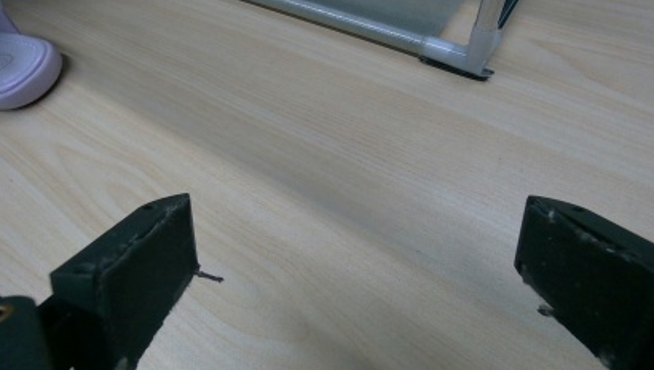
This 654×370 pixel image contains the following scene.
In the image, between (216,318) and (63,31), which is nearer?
(216,318)

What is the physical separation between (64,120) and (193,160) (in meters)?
0.095

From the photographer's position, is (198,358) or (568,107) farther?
(568,107)

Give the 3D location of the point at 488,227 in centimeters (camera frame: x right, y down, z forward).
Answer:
(6.9, 1.8, 14.9)

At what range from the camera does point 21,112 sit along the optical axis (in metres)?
0.213

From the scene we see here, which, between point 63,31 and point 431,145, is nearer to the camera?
point 431,145

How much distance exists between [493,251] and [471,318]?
30mm

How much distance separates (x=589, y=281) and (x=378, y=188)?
0.098m

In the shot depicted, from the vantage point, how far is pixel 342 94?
0.194 m

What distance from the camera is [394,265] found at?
0.145m

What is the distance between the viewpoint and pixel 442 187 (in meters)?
0.160

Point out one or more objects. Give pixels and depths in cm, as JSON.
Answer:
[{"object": "loose sandal", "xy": [18, 67], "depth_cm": 21.0}]

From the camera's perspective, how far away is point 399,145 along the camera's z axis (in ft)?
0.569

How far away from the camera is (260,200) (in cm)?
16.6

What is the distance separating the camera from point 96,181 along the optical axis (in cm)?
18.2

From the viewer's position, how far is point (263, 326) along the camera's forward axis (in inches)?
5.43

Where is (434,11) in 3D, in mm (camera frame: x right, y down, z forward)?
(67, -108, 217)

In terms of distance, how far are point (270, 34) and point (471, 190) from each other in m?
0.158
